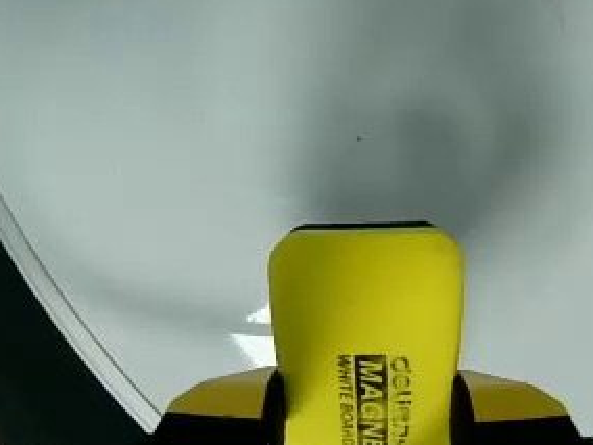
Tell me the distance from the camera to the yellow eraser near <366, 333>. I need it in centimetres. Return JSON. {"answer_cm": 9.6}
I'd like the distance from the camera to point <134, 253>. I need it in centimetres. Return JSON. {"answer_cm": 19.0}
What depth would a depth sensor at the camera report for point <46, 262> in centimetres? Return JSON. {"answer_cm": 19.9}
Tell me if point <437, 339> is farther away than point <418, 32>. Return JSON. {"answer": false}
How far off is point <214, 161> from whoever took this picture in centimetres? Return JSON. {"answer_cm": 17.7}
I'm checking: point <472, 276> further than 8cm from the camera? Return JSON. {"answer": true}
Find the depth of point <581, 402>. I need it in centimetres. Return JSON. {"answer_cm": 17.2}
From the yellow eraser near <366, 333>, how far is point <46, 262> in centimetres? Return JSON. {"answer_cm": 17.7}
